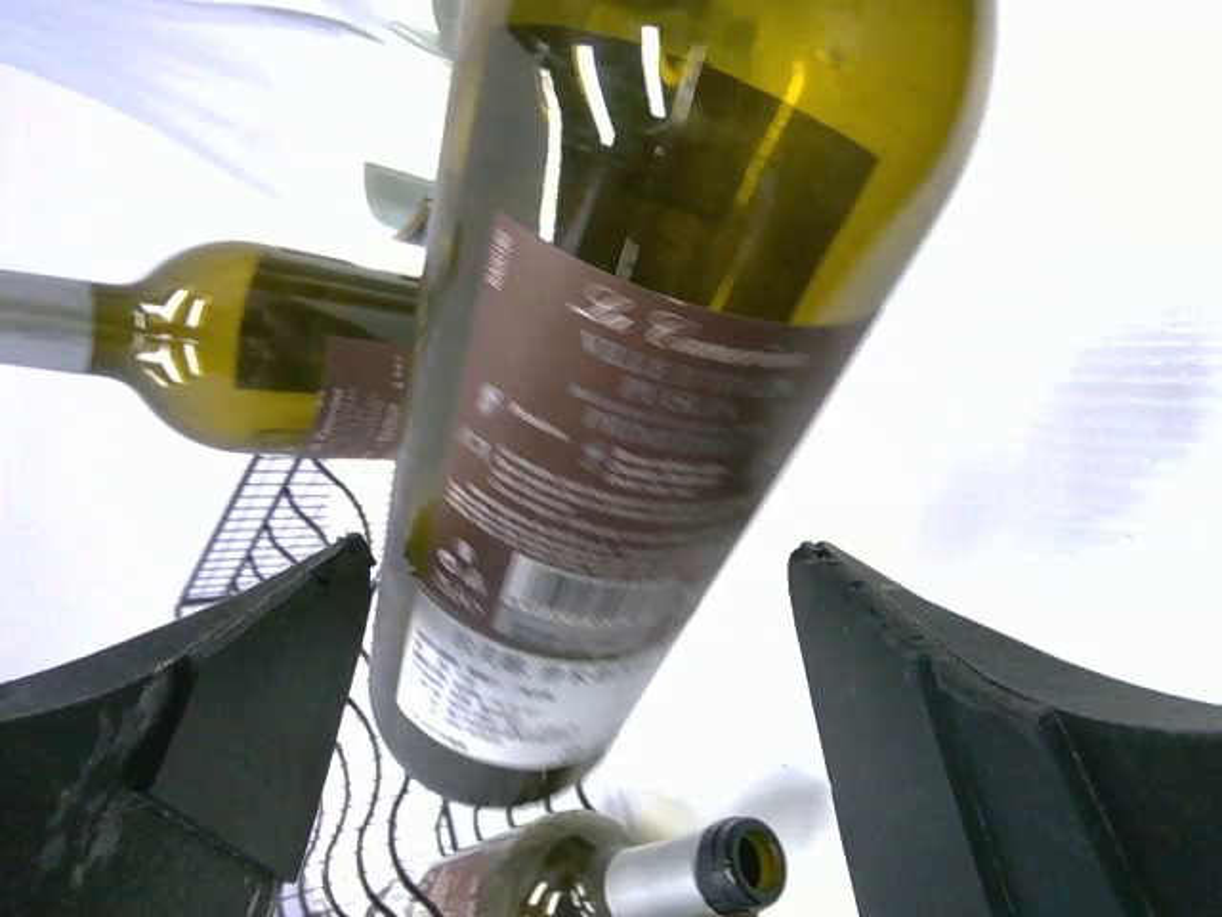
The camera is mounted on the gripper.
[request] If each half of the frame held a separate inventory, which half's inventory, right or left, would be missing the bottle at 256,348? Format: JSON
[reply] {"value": "right"}
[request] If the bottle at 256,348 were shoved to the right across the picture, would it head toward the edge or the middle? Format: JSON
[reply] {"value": "the middle"}
